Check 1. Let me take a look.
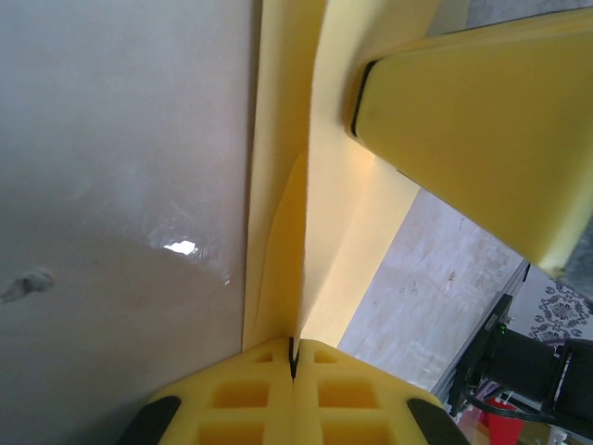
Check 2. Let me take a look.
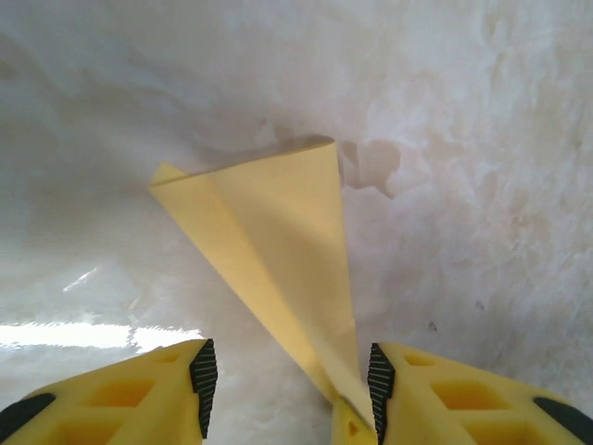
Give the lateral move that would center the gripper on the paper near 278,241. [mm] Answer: left by 7
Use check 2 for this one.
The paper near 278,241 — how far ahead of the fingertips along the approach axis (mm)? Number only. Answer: 75
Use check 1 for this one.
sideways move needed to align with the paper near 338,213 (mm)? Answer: right by 11
